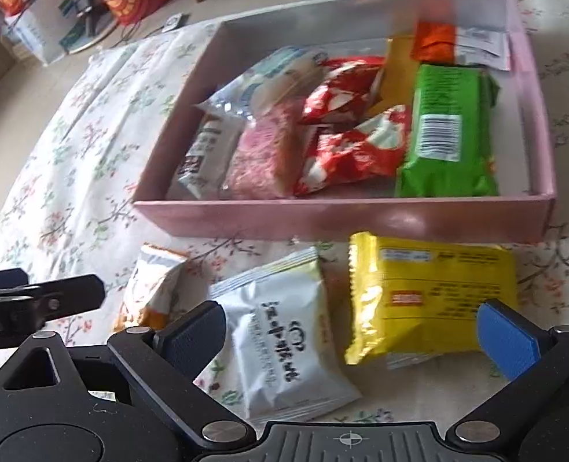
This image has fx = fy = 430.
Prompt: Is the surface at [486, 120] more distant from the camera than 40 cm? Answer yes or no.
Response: no

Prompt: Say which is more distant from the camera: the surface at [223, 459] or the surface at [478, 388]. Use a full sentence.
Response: Between the surface at [478, 388] and the surface at [223, 459], the one that lies farther from the camera is the surface at [478, 388].

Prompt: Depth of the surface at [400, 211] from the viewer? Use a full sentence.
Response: The depth of the surface at [400, 211] is 20.5 cm.

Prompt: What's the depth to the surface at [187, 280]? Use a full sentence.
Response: The depth at the surface at [187, 280] is 27.9 cm.

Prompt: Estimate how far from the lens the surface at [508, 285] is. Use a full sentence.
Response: The camera is separated from the surface at [508, 285] by 18.2 cm.

